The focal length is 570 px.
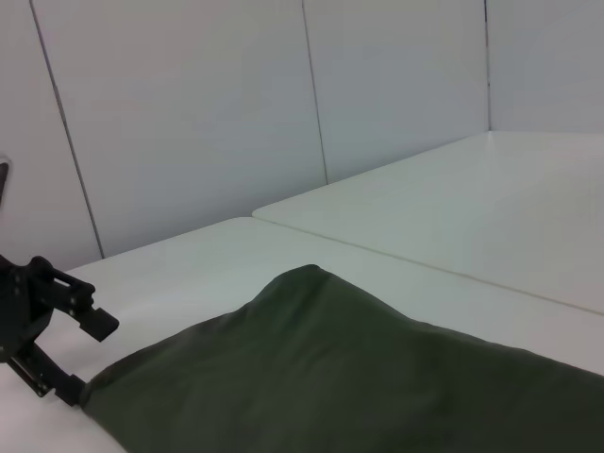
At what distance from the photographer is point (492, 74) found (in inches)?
44.94

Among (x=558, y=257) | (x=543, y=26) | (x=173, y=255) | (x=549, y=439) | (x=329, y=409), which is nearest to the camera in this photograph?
(x=549, y=439)

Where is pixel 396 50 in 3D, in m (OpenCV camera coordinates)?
(0.159, -0.316, 1.024)

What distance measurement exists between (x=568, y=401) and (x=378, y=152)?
756mm

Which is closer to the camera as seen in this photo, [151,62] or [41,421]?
[41,421]

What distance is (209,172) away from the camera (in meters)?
0.879

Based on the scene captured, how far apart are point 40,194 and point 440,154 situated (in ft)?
2.255

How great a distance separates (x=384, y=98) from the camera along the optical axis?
3.394ft

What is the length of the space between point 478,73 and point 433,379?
89.7cm

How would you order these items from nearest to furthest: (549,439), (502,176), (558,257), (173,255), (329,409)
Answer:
1. (549,439)
2. (329,409)
3. (558,257)
4. (173,255)
5. (502,176)

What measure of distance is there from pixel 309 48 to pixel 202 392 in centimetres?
66.8

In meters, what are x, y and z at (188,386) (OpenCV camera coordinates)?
(-0.085, 0.114, 0.411)

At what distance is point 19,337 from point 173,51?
0.518m

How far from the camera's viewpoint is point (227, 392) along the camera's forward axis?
39.9cm

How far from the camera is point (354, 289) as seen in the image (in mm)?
529

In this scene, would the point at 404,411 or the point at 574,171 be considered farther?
the point at 574,171

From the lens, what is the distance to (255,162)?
91.9 cm

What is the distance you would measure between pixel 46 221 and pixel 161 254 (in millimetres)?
166

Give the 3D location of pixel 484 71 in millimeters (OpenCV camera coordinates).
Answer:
(352, -311, 1145)

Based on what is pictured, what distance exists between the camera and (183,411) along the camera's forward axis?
0.386m

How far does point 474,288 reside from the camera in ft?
1.668

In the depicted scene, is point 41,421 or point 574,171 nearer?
point 41,421

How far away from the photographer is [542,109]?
107.9cm
